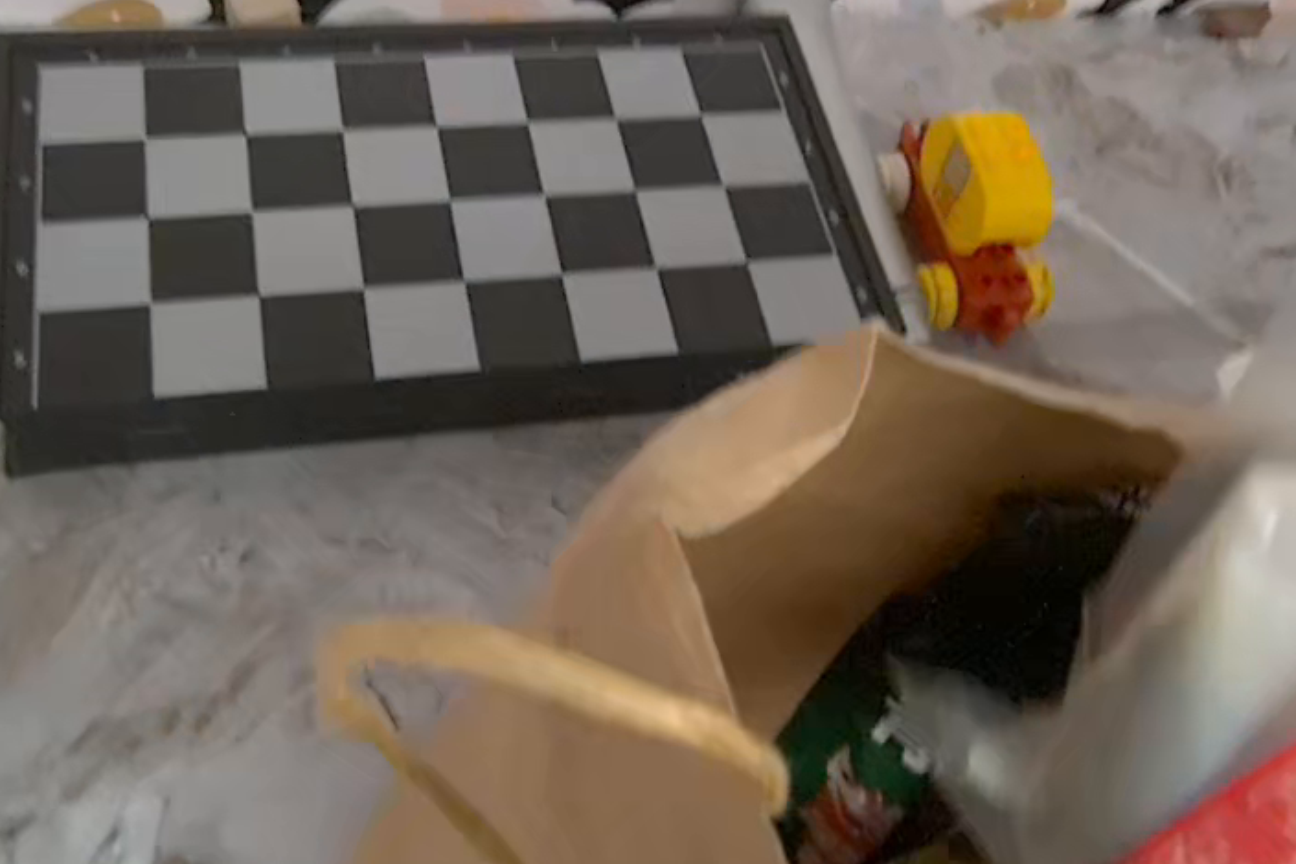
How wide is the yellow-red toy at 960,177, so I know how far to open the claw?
63 millimetres
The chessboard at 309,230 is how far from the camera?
483 millimetres
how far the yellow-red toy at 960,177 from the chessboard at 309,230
277 millimetres
